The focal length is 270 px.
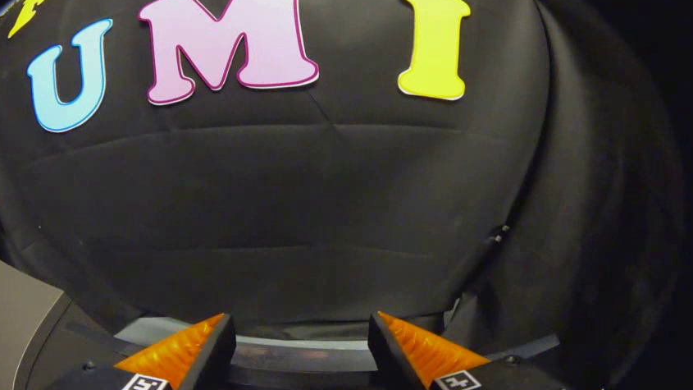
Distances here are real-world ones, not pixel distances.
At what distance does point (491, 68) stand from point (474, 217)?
1.517 feet

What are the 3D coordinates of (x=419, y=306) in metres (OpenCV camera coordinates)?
(0.298, 0.480, 0.928)

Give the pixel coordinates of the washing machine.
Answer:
(305, 369)

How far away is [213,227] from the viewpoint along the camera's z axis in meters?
0.593

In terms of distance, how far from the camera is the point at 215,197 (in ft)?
1.814

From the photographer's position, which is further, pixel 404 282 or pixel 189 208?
pixel 404 282

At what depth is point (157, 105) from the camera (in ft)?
1.366

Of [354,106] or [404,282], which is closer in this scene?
[354,106]

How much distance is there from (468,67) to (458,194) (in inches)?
14.21

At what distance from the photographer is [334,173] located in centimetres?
57.4

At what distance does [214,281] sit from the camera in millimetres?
695

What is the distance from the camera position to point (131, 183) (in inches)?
19.12

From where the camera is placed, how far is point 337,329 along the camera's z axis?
92.5 cm

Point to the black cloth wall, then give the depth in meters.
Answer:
(264, 198), 0.576 meters

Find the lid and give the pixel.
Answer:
(2,321)

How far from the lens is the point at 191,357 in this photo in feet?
0.265

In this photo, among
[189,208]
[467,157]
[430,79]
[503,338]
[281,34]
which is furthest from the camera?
[503,338]

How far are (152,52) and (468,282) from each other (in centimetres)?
121.5

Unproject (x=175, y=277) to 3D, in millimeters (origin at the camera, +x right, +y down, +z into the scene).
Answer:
(-517, 287, 666)

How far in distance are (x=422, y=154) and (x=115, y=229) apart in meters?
0.832
